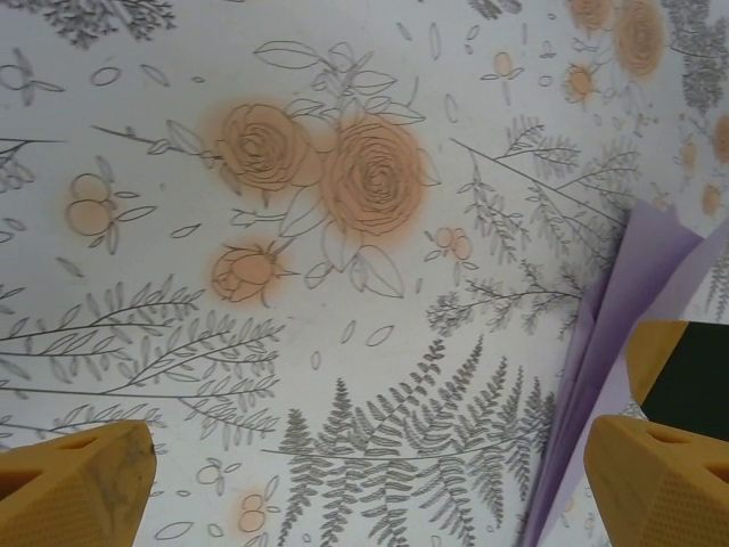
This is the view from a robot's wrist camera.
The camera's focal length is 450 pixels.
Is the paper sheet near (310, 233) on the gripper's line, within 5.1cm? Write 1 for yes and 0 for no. 1
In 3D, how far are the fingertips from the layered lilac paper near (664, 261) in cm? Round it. 23
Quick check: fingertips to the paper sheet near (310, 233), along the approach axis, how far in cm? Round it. 7
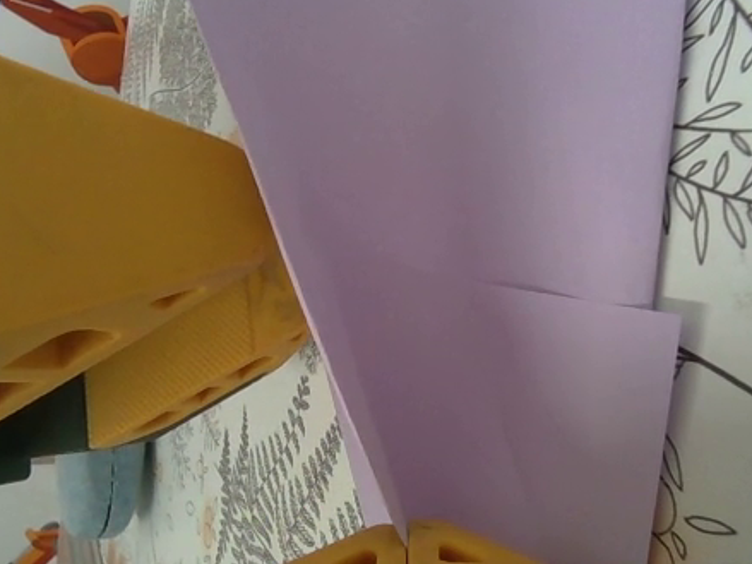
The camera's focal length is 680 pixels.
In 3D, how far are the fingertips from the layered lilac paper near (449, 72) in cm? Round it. 7
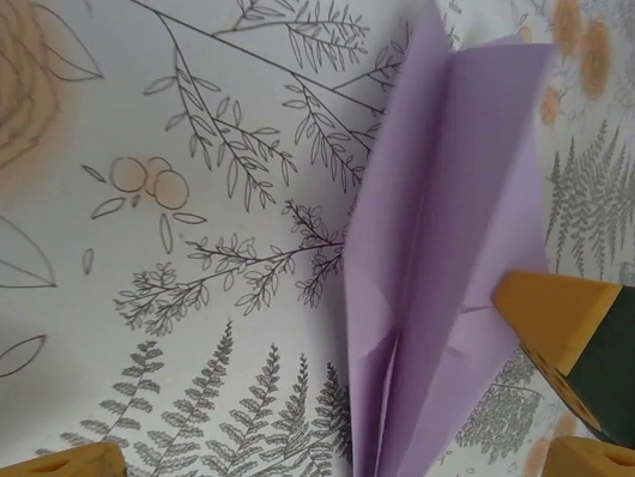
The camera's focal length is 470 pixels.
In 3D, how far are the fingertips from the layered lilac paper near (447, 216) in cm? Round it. 10
